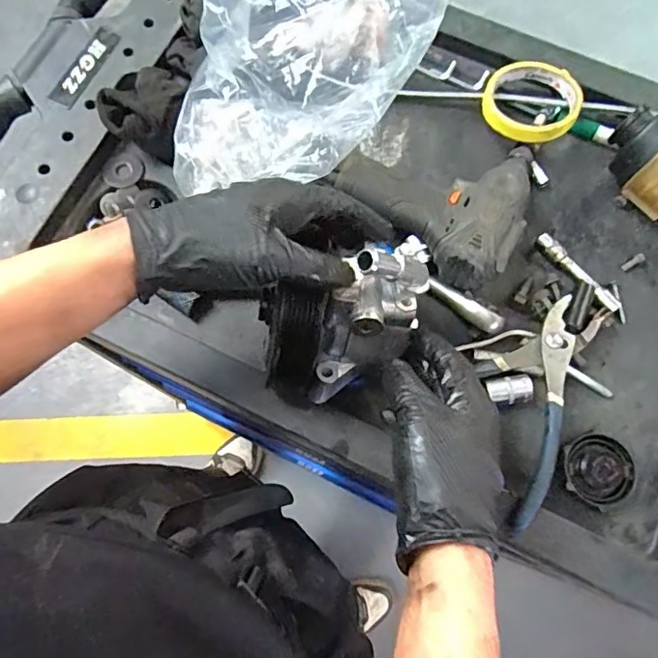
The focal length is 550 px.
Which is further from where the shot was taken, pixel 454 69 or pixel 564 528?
pixel 454 69

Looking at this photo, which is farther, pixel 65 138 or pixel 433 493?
pixel 65 138

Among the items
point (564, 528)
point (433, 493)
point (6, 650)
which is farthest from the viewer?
point (564, 528)

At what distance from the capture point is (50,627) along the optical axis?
0.225m

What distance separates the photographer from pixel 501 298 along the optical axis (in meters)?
0.507

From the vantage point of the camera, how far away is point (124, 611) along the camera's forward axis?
10.20 inches

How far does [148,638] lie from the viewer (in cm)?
25.8

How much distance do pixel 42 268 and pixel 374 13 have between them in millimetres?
371

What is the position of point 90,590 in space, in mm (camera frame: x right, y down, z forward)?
(-110, 120, 253)

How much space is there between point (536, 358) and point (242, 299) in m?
0.264

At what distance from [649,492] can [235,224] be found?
39.5 cm

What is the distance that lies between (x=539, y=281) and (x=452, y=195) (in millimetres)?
115

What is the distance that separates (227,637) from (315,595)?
0.470 ft

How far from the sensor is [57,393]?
1427mm

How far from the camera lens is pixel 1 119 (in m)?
0.560

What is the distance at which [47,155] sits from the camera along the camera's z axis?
1.719 feet

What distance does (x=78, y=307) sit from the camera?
13.09 inches

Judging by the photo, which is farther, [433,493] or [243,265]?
[243,265]

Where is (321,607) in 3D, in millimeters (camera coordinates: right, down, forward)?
(-6, 218, 429)

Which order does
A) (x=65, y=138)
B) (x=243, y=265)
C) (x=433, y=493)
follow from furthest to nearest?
(x=65, y=138) → (x=243, y=265) → (x=433, y=493)

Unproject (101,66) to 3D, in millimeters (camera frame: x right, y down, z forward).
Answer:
(-226, -261, 546)

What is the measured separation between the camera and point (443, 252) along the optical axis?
468 millimetres

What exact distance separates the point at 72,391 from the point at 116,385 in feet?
0.379
